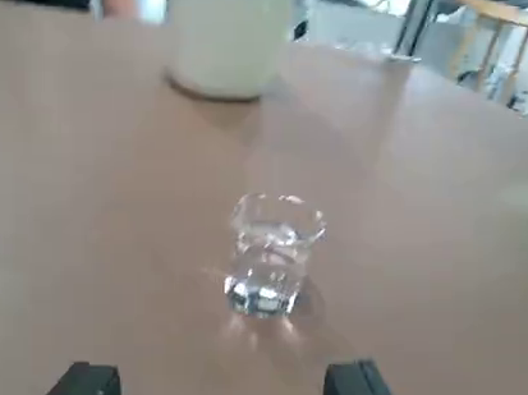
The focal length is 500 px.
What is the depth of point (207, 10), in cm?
49.8
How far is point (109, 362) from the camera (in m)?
0.241
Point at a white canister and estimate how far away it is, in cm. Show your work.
Location: (229, 15)
Endpoints: (167, 19), (287, 31)
Size in the image = sqrt((287 - 167)^2 + (31 - 19)^2) = 121 px
Actual size: about 13.3 cm
Depth = focal length * actual size / size in the image = 500 * 13.3 / 121 = 55.0 cm
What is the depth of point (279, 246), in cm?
27.5
